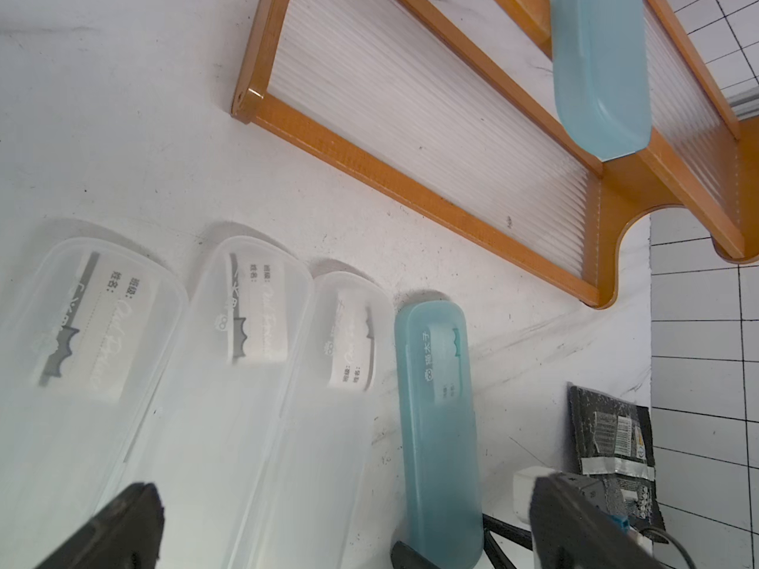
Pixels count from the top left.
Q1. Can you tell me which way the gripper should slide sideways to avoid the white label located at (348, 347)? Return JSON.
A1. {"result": "left"}

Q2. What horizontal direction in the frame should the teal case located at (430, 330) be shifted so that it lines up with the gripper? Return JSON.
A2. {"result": "left"}

